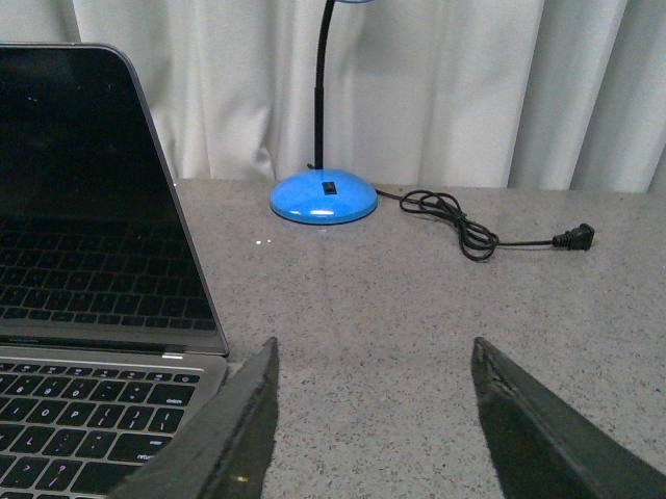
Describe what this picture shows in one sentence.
An open silver laptop with black keys sits at the left of a gray speckled tabletop, with a blue-based lamp and its coiled black power cord farther back in front of a white curtain, and two dark, blurry gripper fingers at the bottom.
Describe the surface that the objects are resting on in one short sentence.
The objects rest on a gray, finely speckled tabletop.
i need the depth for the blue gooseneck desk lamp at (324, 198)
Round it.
20 in.
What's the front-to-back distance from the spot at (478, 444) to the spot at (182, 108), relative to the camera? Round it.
15 in.
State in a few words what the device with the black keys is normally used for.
Typing and computing
